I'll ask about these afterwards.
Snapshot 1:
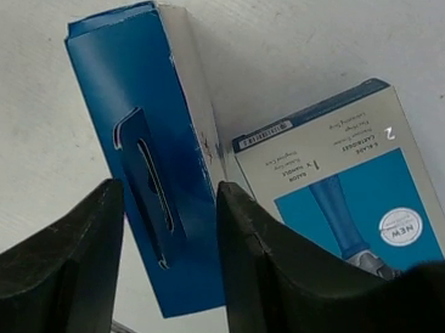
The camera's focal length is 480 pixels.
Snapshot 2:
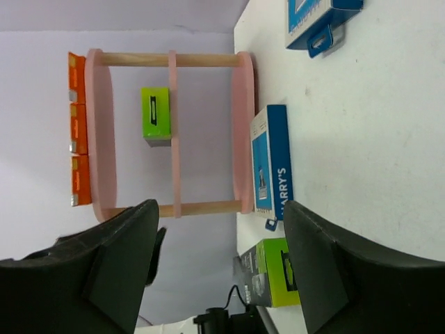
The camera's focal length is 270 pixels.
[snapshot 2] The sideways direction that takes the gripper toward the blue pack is right.
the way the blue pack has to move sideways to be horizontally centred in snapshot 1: right.
